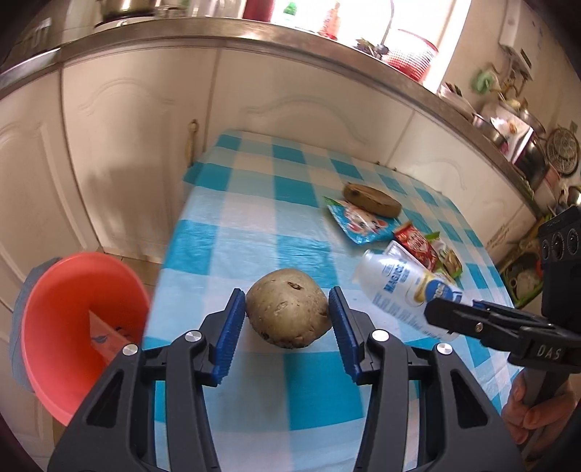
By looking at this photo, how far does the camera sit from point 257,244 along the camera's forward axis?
7.94 inches

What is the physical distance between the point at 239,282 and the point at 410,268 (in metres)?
0.127

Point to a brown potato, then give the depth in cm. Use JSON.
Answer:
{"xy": [289, 309], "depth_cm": 11.0}

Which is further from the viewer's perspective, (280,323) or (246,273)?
(246,273)

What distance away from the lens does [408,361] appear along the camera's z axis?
65mm

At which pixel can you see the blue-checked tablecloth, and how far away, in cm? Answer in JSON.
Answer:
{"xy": [254, 225], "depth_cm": 21.8}

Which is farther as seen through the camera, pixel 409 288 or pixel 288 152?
pixel 288 152

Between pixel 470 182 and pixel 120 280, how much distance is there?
0.858 metres

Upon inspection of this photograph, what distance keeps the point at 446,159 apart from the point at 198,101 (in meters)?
0.595

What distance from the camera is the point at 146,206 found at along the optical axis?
510 millimetres

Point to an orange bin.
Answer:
(73,327)

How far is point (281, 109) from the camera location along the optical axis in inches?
14.56

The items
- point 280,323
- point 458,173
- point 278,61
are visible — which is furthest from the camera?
point 458,173

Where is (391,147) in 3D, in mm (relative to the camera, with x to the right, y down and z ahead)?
(236, -202, 434)

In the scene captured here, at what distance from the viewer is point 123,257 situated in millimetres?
682

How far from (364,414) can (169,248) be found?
201 millimetres

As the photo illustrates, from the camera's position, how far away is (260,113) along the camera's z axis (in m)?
0.373

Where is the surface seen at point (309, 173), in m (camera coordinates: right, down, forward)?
(0.033, -0.097, 0.329)

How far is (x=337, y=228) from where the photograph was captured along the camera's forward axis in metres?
0.251

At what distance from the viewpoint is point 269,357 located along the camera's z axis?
5.28 inches
